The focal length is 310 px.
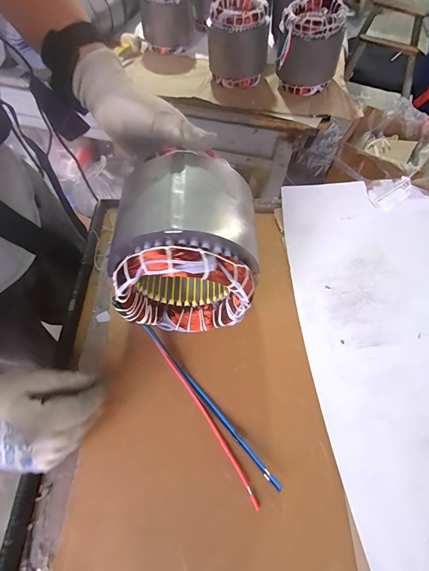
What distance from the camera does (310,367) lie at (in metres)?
0.358

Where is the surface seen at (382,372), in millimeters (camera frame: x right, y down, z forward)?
(188, 98, 343)

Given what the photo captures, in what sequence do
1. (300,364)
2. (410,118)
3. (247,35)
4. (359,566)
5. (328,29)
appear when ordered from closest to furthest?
(359,566) < (300,364) < (328,29) < (247,35) < (410,118)

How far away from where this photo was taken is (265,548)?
0.271 metres

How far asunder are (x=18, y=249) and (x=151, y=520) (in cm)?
30.1

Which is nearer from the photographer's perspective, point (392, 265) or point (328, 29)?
point (392, 265)

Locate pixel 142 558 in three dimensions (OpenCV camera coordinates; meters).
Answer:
(-0.061, 0.234, 0.263)

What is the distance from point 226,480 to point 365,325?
0.779 ft

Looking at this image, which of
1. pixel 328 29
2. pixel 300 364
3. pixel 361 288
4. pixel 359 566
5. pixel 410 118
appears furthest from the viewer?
pixel 410 118

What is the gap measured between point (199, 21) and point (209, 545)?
4.544ft

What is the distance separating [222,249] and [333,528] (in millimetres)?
273

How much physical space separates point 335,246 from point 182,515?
372 mm

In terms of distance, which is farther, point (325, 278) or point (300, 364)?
point (325, 278)

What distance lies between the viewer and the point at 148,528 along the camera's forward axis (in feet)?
0.901

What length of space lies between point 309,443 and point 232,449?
0.080m

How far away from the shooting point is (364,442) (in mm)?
310

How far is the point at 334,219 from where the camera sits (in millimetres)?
460

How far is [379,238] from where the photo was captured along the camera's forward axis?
434 millimetres

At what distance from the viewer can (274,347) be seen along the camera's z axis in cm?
36.8

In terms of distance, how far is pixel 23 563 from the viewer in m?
0.258

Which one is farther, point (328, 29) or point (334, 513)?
point (328, 29)

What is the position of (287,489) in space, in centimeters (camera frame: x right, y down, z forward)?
(7.1, 19.6, 29.4)

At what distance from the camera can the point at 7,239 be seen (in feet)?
1.021
